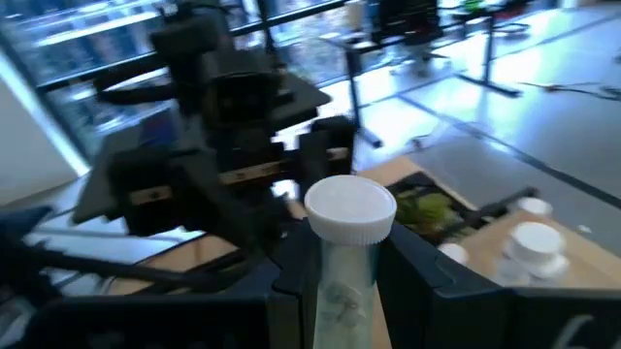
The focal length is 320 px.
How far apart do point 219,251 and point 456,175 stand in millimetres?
1786

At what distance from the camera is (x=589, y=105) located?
2411mm

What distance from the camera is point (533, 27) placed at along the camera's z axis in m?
3.913

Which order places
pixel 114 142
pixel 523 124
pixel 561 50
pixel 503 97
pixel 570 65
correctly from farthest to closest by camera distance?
1. pixel 561 50
2. pixel 570 65
3. pixel 503 97
4. pixel 523 124
5. pixel 114 142

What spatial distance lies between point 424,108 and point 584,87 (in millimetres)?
1299

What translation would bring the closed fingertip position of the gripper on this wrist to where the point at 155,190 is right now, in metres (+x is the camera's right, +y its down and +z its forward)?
(-0.115, -0.008, 0.093)

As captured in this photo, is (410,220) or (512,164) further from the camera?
(512,164)

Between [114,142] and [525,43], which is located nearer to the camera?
[114,142]

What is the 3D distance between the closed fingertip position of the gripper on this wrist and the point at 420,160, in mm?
2282

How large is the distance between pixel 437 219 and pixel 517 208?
0.427 feet

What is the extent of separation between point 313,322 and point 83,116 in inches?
143.11

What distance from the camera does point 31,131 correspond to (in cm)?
260.9

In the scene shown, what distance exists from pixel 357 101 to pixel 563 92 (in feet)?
5.731

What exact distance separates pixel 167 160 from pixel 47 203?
10.891 ft

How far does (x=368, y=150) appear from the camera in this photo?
2.502m

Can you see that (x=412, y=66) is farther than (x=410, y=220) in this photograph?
Yes

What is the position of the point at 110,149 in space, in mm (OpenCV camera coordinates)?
(-726, -87, 1095)

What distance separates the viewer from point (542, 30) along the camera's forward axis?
3.784 meters

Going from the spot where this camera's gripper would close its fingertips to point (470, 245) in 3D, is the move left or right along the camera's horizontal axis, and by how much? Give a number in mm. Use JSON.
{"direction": "right", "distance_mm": 187}

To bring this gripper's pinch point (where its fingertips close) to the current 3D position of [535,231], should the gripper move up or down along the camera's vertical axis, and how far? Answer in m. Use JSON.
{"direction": "down", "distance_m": 0.036}

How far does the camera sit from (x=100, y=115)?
298.2 centimetres

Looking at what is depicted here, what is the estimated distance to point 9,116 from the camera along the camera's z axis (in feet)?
8.219

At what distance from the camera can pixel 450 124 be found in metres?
2.574

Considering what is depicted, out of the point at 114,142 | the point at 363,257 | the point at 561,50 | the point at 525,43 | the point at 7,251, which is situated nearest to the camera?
the point at 363,257

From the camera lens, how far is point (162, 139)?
102.4 centimetres

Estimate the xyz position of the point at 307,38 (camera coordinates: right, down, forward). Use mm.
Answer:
(-100, -1455, 3343)

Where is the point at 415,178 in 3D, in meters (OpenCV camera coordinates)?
(0.231, 0.010, 0.732)
